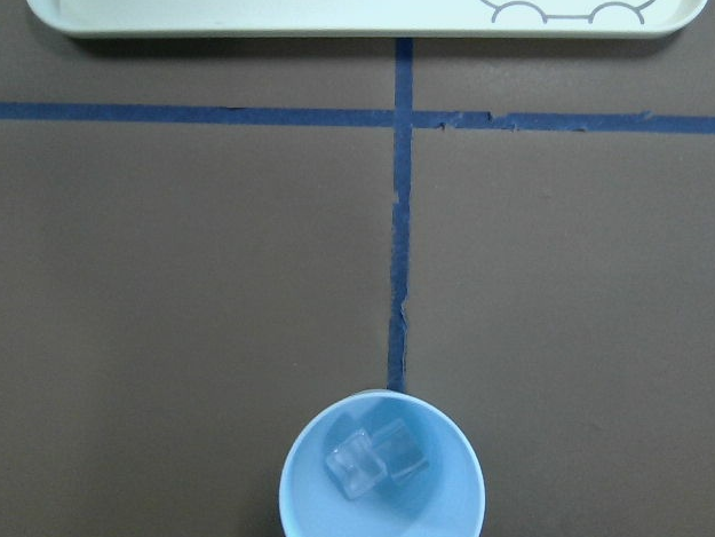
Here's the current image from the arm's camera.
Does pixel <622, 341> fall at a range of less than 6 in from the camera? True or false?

False.

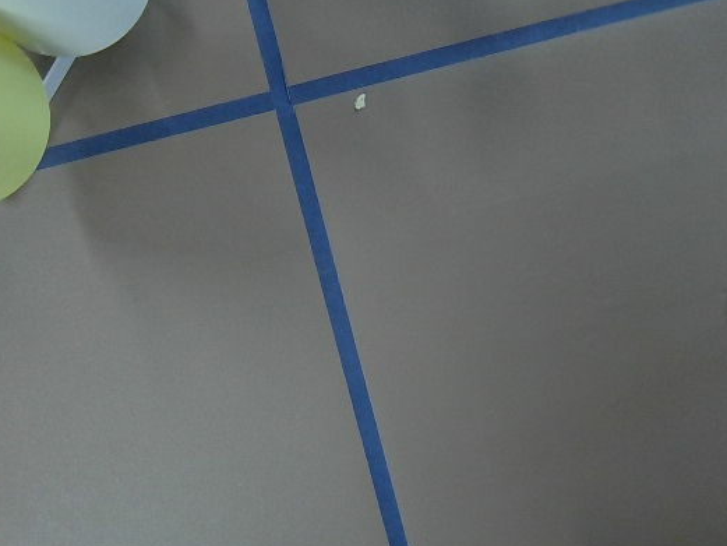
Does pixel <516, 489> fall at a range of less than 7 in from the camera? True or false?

False.

